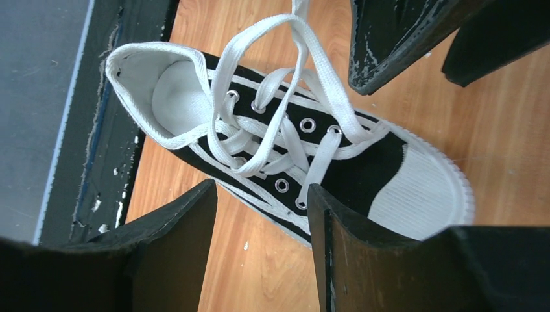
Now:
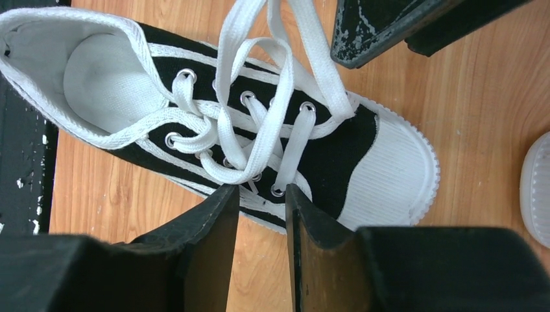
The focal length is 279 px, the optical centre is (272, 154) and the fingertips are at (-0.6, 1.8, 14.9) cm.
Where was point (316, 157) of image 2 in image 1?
[341, 177]
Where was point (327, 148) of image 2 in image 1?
[353, 170]
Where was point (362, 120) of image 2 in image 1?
[388, 147]
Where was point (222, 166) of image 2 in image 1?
[254, 173]
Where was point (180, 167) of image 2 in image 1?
[221, 170]
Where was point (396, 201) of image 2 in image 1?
[417, 230]
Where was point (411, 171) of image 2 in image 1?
[437, 203]
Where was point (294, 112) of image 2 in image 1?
[321, 133]
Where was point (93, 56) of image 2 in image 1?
[175, 78]
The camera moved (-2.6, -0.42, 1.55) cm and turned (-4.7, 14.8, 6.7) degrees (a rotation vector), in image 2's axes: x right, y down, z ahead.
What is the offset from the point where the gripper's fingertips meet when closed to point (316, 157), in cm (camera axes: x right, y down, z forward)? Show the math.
Same point in image 1: (341, 177)
Lens distortion: small
With the camera's turn undone = (341, 177) rotated by (4.7, -14.8, -6.7) degrees = (268, 150)
Shift in x = 268 - 316 = -48 px
Pixels from centre = 268 - 272 = -4 px
Depth = (focal length × move right - pixels from centre × move ahead) / shift = (279 × (-2.6) - (-4) × 1.55) / (-48) = (-725.4 - (-6.2)) / (-48) = -719.2 / (-48) = 15.0 cm
Right of the camera = (x - centre x) × depth / focal length = (316 - 272) × 15.0 / 279 = 2.4 cm
Down from the camera = (y - centre y) × depth / focal length = (157 - 154) × 15.0 / 279 = 0.2 cm
From the fingertips = (right, down, depth) - fingertips = (2.4, 0.2, 15.0) - (-0.6, 1.8, 14.9) = (3.0, -1.6, 0.1) cm
Is that point where the fingertips would close? maybe
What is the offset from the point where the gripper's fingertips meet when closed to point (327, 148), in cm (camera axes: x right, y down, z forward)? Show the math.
Same point in image 1: (353, 170)
Lens distortion: small
With the camera's turn undone = (353, 170) rotated by (4.7, -14.8, -6.7) degrees = (279, 142)
Shift in x = 279 - 327 = -48 px
Pixels from centre = 279 - 272 = 7 px
Depth = (focal length × move right - pixels from centre × move ahead) / shift = (279 × (-2.6) - 7 × 1.55) / (-48) = (-725.4 - 10.85) / (-48) = -736.25 / (-48) = 15.3 cm
Right of the camera = (x - centre x) × depth / focal length = (327 - 272) × 15.3 / 279 = 3.0 cm
Down from the camera = (y - centre y) × depth / focal length = (148 - 154) × 15.3 / 279 = -0.3 cm
From the fingertips = (right, down, depth) - fingertips = (3.0, -0.3, 15.3) - (-0.6, 1.8, 14.9) = (3.6, -2.1, 0.4) cm
Is that point where the fingertips would close? no
